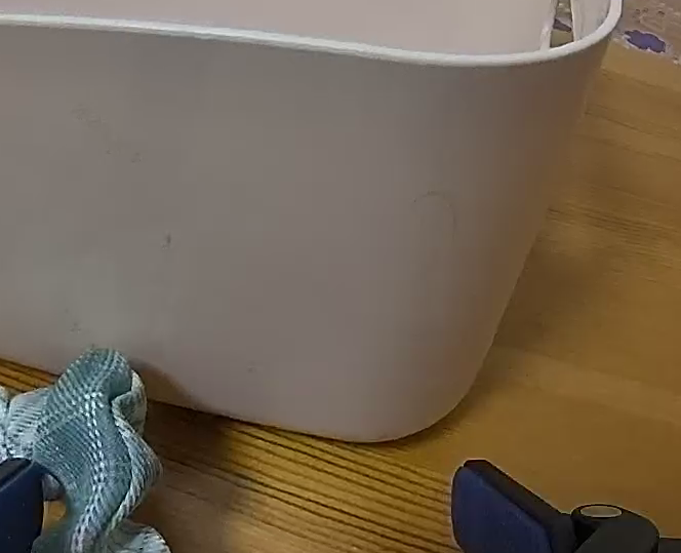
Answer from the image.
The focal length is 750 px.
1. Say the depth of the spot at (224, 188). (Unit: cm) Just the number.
12.5
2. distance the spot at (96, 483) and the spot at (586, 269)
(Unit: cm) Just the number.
18.6
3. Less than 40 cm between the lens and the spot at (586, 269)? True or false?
True
